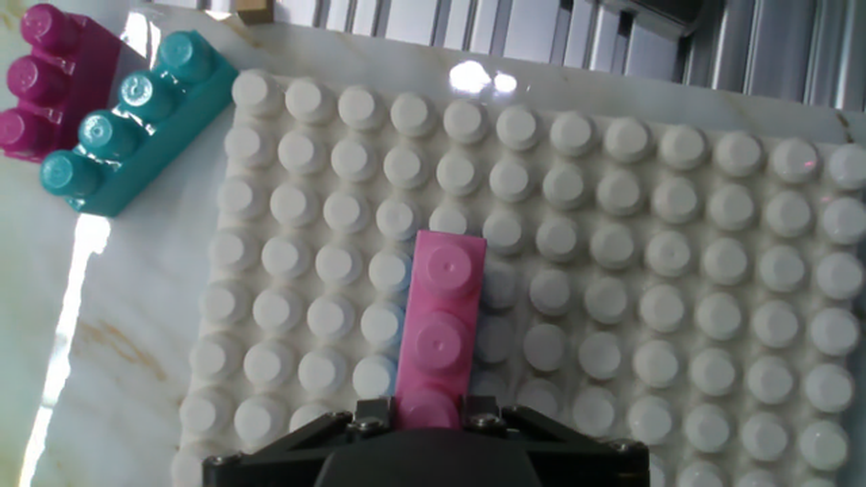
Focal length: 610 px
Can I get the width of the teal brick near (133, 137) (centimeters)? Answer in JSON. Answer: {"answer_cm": 4.4}
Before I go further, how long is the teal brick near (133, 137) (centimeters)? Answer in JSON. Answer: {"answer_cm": 12.2}
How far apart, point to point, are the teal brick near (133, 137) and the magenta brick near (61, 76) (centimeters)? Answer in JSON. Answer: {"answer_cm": 6.0}
